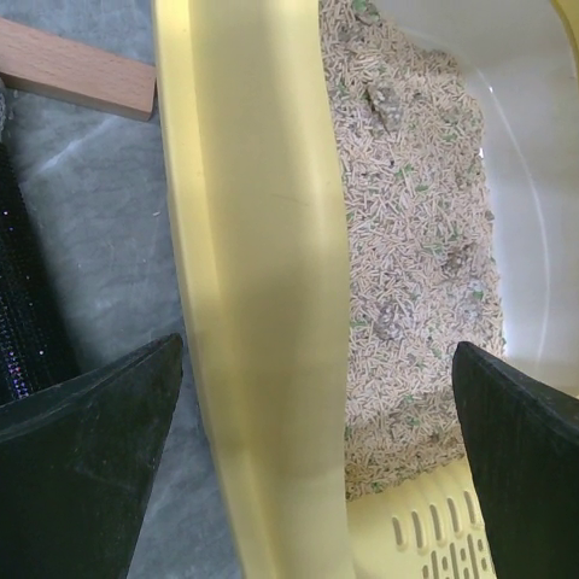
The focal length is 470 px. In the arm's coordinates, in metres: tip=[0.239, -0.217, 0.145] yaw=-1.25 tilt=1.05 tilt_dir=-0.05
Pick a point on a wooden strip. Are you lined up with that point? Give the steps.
Wooden strip: at (40, 63)
Going straight down, the gripper lands at: (315, 348)
Offset right in the image ≈ -0.080 m
Offset up in the image ≈ 0.126 m
Image right, in the arm's axes = (cos(yaw), sin(yaw)) = (cos(-1.25), sin(-1.25)) = (0.315, -0.949)
Image up, in the arm's axes = (-sin(yaw), cos(yaw)) = (0.949, 0.315)
Move = offset right × image right + offset up × image up = -0.080 × (0.315, -0.949) + 0.126 × (0.949, 0.315) = (0.094, 0.116) m
Goal = tip + move = (0.239, -0.217) + (0.094, 0.116) = (0.333, -0.101) m
Distance to move = √(0.094² + 0.116²) = 0.149 m
Lined up (within 0.02 m)? 0.149 ≥ 0.02, so no
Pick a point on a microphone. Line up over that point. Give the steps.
Microphone: at (11, 334)
Going straight down, the gripper lands at: (315, 348)
Offset right in the image ≈ -0.085 m
Offset up in the image ≈ 0.002 m
Image right, in the arm's axes = (cos(yaw), sin(yaw)) = (cos(-1.25), sin(-1.25)) = (0.315, -0.949)
Image up, in the arm's axes = (-sin(yaw), cos(yaw)) = (0.949, 0.315)
Move = offset right × image right + offset up × image up = -0.085 × (0.315, -0.949) + 0.002 × (0.949, 0.315) = (-0.025, 0.081) m
Goal = tip + move = (0.239, -0.217) + (-0.025, 0.081) = (0.214, -0.136) m
Distance to move = √((-0.025)² + 0.081²) = 0.085 m
Lined up before the move (within 0.02 m)? 0.085 ≥ 0.02, so no
